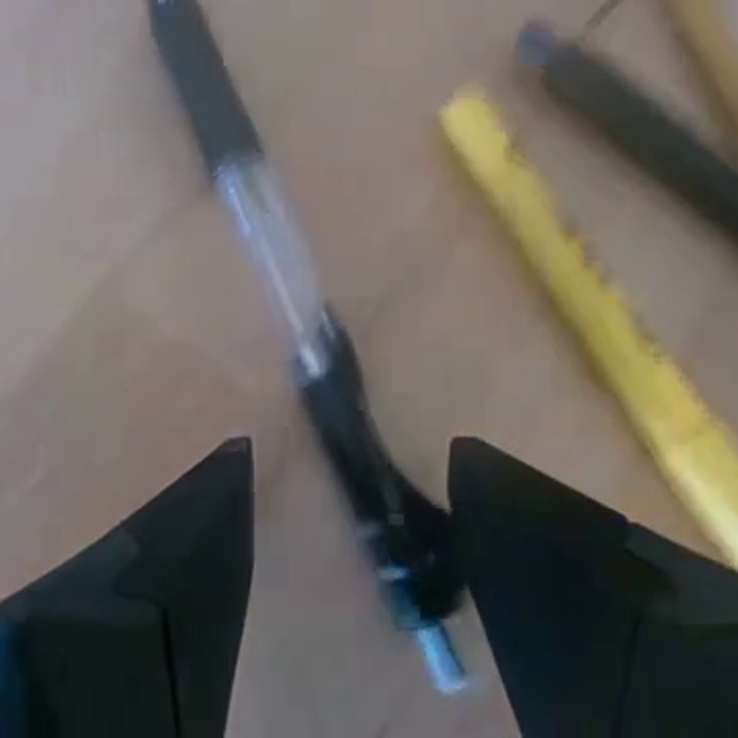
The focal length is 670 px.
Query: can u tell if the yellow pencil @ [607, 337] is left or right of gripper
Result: Right.
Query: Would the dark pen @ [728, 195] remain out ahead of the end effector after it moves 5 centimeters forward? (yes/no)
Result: No.
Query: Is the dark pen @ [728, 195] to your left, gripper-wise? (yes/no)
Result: No.
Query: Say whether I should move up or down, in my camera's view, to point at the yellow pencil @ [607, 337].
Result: Up.
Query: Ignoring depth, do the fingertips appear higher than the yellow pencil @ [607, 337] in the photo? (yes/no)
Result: No.
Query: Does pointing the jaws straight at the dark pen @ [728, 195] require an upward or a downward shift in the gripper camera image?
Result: Up.
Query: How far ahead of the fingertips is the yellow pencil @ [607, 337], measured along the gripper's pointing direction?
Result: 1.1 centimeters.
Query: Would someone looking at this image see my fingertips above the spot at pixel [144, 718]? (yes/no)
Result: Yes.
